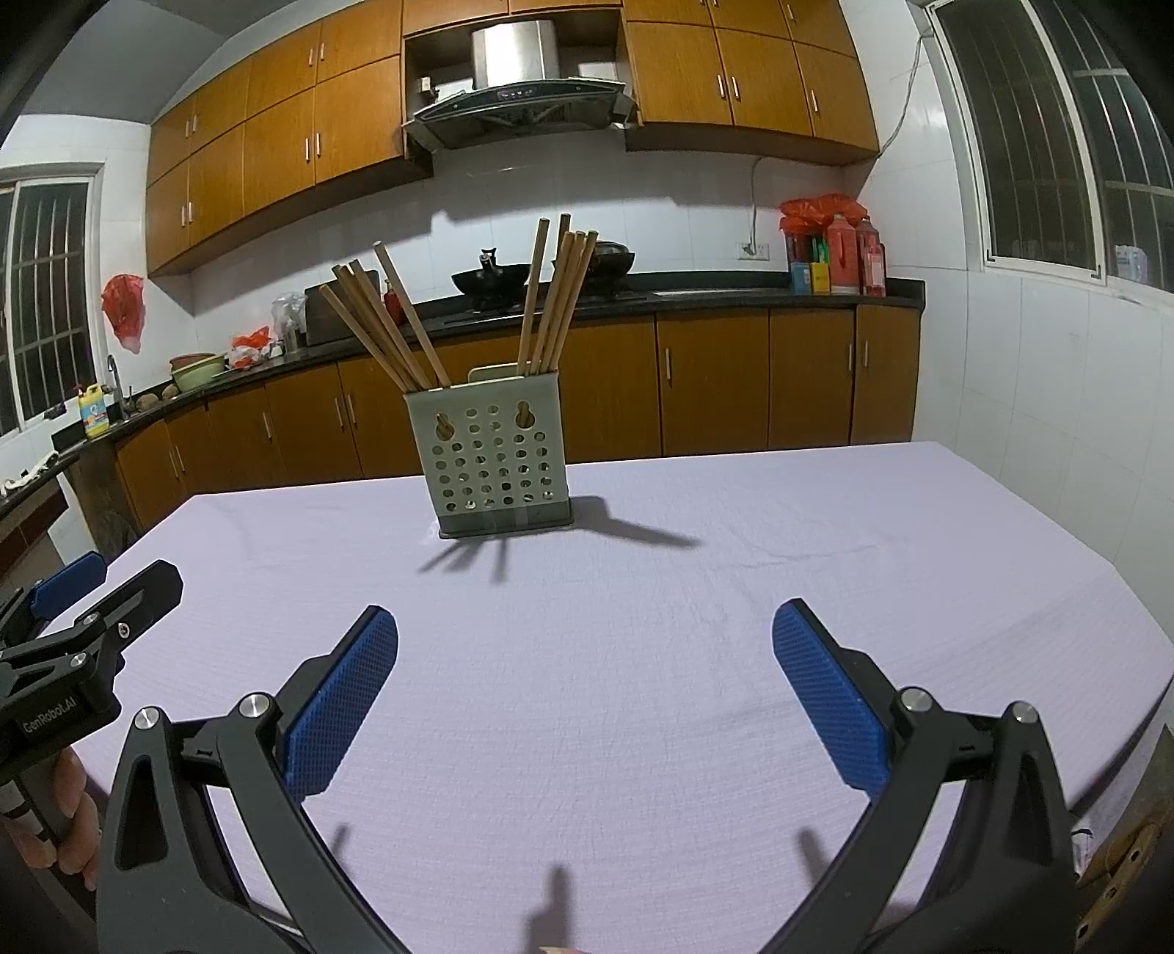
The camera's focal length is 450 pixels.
> The pale perforated plastic holder at (486, 435) is fixed in place. Closer to the camera or farther from it: which way does the stainless steel extractor hood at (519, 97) have to go to reach it?
closer
> Is the pale perforated plastic holder at (486, 435) narrow enough for a 2 in grip?
No
> With the pale perforated plastic holder at (486, 435) as the fixed target, is the stainless steel extractor hood moved down or up in the image?
down
